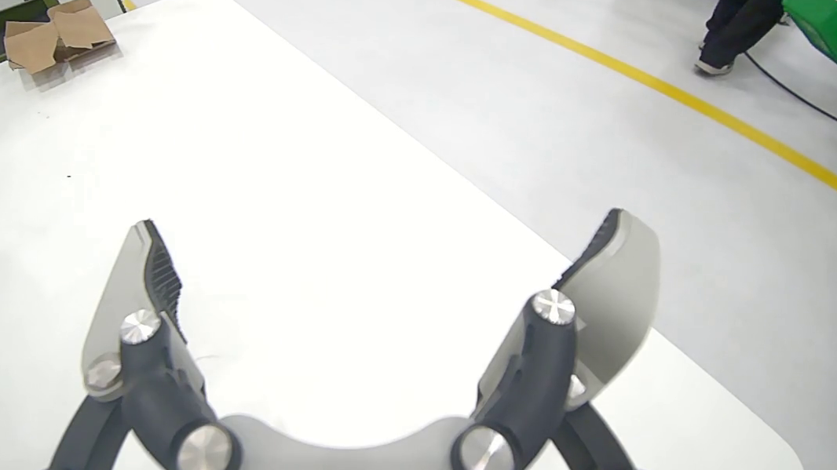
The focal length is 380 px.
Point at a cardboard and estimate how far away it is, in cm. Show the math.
Position in the image: (78, 30)
Endpoints: (6, 54), (101, 17)
Apparent span = sqrt((101 - 6)^2 + (54 - 17)^2) = 102 px
Physical span ≈ 13.9 cm
Distance from the camera = focal length * physical span / apparent span = 380 * 13.9 / 102 = 51.8 cm
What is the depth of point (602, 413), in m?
0.255
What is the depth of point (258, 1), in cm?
191.4
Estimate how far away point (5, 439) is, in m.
0.256
